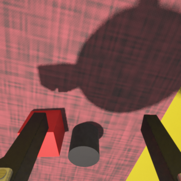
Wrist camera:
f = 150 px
<question>Determine the axial distance between the fingertips and the cylinder at pixel column 84, row 145.</question>
<answer>1.5 cm</answer>
<question>Before grasping the cube at pixel column 52, row 134, should you move the gripper right?</question>
<answer>Nope</answer>
<question>Report the cube at pixel column 52, row 134's offset above or below the gripper's aim line in the gripper frame.</question>
<answer>Down 2.9 cm</answer>
<question>To point directly at the cylinder at pixel column 84, row 145, which way does the arm need to shift in the wrist camera view, upward or downward?</question>
<answer>Down</answer>
<question>How far left/right must the TCP travel to sit in line with the cylinder at pixel column 84, row 145?</question>
<answer>Left 0.9 cm</answer>
